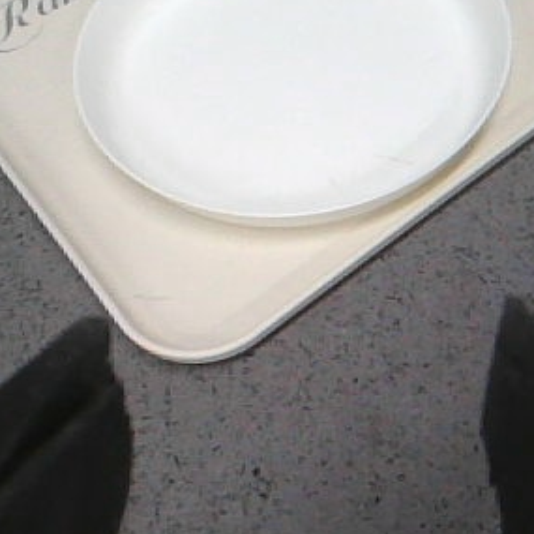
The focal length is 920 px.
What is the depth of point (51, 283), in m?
0.347
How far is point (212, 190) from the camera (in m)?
0.359
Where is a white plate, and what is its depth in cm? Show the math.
Position in the image: (295, 57)
Opposite edges: (75, 62), (508, 62)
Span in the image = 508 - 75 = 433 px
Physical span ≈ 18.1 cm
Depth = focal length * physical span / span in the image = 920 * 18.1 / 433 = 38.5 cm
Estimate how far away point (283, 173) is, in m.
0.363
